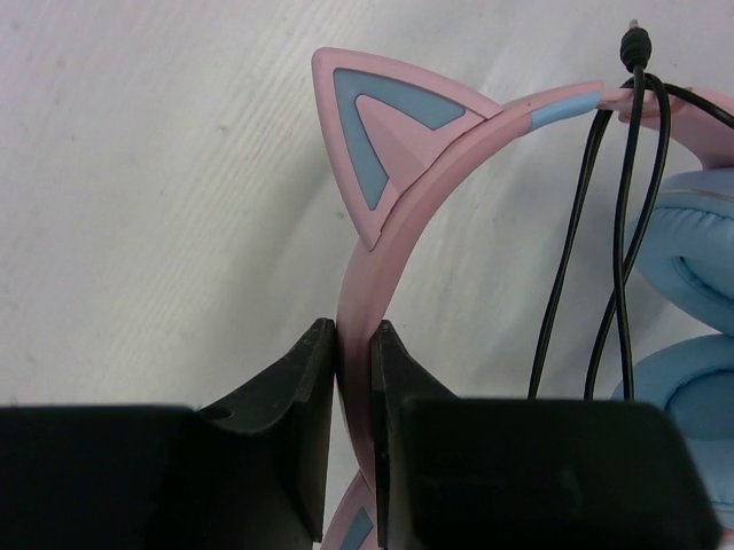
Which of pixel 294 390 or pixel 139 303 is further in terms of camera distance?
pixel 139 303

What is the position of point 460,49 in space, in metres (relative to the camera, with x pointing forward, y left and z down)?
(0.200, -0.041, -0.104)

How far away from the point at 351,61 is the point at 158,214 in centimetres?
12.0

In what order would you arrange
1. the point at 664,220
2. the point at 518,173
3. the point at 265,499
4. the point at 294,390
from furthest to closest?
the point at 518,173 → the point at 664,220 → the point at 294,390 → the point at 265,499

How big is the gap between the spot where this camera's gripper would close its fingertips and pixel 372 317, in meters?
0.025

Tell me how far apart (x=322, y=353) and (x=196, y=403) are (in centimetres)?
12.6

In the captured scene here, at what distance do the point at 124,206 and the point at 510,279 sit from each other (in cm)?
18.3

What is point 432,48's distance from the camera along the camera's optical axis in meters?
0.198

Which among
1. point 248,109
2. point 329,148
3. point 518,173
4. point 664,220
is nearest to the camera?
point 329,148

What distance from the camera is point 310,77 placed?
0.191 meters

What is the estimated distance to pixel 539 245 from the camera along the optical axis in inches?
8.98

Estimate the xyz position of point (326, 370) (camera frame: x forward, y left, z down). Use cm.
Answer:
(11.7, 1.1, 2.3)

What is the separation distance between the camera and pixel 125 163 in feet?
0.604

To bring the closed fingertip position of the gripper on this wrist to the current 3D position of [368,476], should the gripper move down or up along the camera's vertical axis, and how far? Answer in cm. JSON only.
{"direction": "down", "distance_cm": 4.3}

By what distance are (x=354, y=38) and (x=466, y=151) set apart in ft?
0.342

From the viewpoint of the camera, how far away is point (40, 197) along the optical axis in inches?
7.11

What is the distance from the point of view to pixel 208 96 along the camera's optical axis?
185mm

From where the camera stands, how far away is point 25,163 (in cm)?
17.7

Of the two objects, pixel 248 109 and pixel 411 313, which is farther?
pixel 411 313

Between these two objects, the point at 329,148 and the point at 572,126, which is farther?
the point at 572,126

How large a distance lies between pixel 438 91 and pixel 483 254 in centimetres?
11.9

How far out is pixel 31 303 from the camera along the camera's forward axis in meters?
0.188

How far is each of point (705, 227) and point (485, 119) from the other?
0.297 feet

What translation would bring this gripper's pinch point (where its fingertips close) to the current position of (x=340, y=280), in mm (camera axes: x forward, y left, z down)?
(62, 8, -17)

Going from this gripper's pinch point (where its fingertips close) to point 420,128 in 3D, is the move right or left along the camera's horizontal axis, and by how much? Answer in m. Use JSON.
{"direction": "right", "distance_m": 0.019}

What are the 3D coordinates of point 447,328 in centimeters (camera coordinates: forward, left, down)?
(22.8, -3.9, 2.4)

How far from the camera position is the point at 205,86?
0.603 feet
